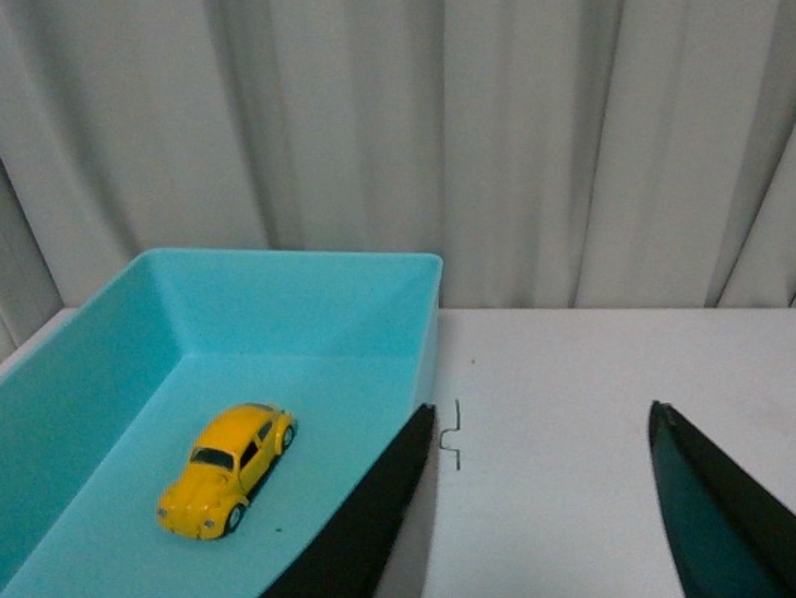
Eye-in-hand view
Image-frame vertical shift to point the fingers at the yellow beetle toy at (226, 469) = Down.
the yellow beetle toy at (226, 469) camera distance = 37 cm.
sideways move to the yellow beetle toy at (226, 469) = Left: 17 cm.
